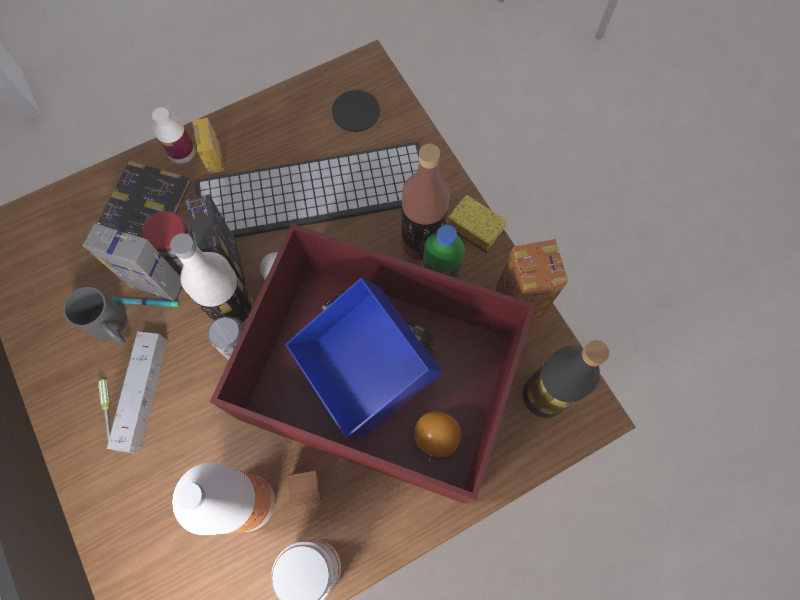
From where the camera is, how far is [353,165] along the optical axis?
1212 millimetres

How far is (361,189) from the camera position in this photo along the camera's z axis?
1199mm

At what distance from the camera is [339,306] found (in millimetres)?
1002

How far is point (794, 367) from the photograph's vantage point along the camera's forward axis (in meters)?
1.885

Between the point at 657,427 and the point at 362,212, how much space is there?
1159 millimetres

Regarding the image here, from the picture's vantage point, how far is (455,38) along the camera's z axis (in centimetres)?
227.1

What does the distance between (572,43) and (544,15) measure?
0.154 meters

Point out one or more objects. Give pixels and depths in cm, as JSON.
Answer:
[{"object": "bottle", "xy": [444, 252], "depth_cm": 99.6}, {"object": "sponge", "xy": [476, 223], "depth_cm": 114.8}]

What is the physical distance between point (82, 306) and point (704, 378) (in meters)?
1.654

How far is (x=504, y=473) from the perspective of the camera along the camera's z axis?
3.426ft

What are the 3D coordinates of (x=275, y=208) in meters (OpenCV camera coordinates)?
(-0.232, -0.170, 1.185)

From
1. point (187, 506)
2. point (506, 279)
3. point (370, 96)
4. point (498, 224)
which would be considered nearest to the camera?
point (187, 506)

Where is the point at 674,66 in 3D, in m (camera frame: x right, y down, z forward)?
(0.965, -0.821, 2.236)

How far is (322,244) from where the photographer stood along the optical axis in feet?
3.341

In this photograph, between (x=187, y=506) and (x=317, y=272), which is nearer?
(x=187, y=506)

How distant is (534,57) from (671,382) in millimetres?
1206

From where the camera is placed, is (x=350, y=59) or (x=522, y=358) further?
(x=350, y=59)

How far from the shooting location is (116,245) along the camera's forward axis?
971mm
